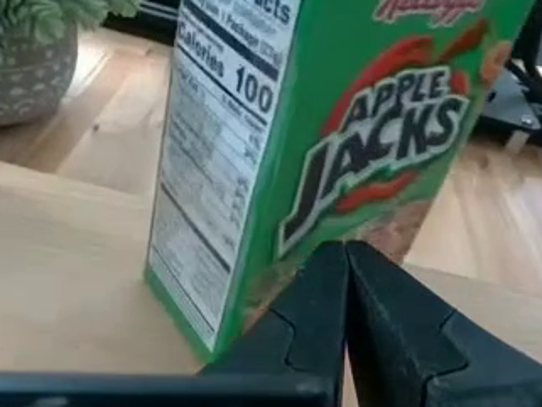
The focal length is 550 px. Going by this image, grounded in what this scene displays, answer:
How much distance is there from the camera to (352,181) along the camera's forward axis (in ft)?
0.413

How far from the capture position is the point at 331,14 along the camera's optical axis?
0.293ft

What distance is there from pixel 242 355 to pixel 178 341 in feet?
0.331

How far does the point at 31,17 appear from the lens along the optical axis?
0.216 metres

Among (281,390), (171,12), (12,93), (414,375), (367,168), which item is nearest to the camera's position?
(281,390)

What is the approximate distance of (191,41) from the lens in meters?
0.112

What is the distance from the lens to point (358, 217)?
139 mm

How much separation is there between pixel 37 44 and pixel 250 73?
0.546ft

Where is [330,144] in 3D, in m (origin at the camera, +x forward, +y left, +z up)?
(0.112, -0.012, 0.012)

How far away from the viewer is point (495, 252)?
0.297m

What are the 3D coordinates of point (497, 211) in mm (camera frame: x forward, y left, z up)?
(329, -139, -5)

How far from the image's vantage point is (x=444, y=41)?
112 mm

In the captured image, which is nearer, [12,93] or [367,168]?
[367,168]

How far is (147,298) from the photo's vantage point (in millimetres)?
167

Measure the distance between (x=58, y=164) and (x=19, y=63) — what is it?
0.054m

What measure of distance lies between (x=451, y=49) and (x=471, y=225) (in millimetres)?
216

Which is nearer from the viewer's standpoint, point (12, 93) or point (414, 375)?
point (414, 375)

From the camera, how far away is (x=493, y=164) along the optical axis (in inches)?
14.66

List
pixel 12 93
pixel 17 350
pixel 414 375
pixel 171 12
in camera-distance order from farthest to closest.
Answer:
pixel 171 12
pixel 12 93
pixel 17 350
pixel 414 375

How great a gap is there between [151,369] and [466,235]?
0.210 metres

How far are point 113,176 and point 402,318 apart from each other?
0.225m

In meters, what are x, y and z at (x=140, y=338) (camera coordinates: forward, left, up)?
(0.157, 0.036, -0.038)

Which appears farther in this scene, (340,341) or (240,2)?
(240,2)
